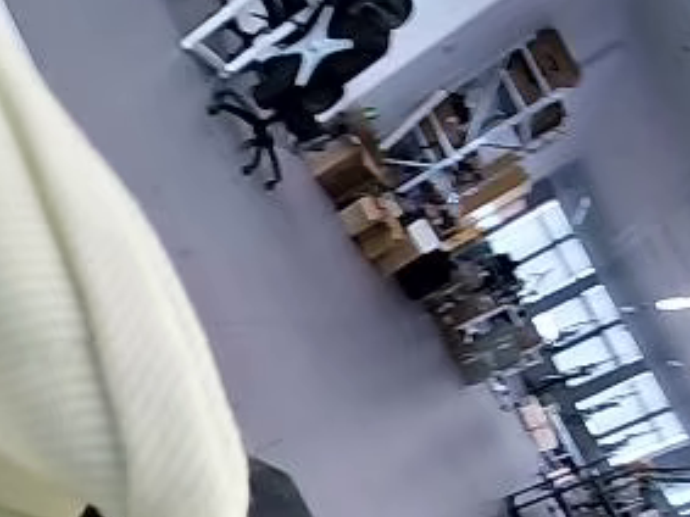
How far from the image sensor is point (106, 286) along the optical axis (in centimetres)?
6.0

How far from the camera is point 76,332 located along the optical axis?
5.9 centimetres

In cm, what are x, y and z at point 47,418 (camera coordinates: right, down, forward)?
(-2.4, 1.3, 5.7)

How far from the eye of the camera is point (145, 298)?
62 millimetres

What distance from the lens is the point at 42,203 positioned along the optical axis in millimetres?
61

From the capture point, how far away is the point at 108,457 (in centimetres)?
5.8

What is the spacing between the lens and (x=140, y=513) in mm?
57

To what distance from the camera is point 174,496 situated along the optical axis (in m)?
0.06

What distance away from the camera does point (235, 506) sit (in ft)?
0.20

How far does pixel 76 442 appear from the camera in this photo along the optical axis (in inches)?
2.26
